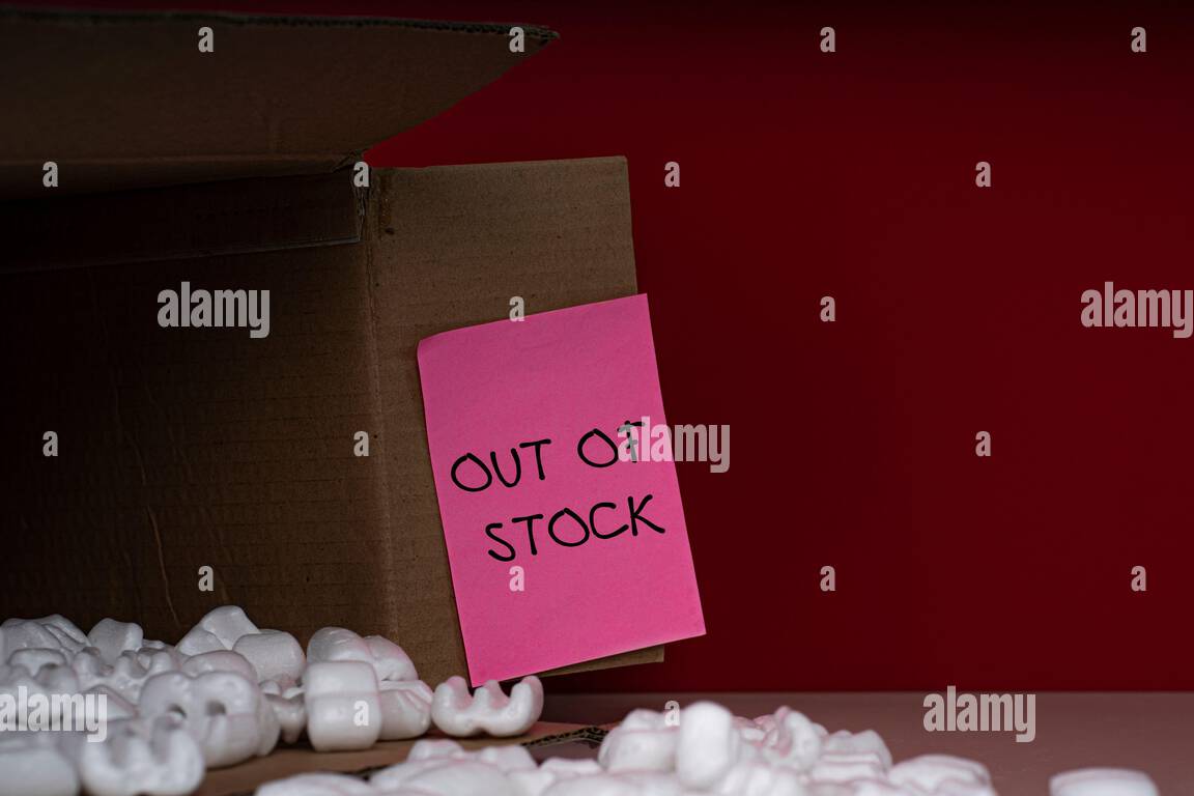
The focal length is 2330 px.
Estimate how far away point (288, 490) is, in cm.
55.3
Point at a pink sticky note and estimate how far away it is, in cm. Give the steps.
Pixel: (602, 498)
Edge pixels: (530, 317), (580, 659)
Size in the image = √((580 − 530)² + (659 − 317)²) = 346 px
Physical size ≈ 8.1 cm
Distance = focal length × physical size / size in the image = 2330 × 8.1 / 346 = 54.5 cm
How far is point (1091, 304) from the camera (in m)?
0.595
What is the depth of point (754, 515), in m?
0.609
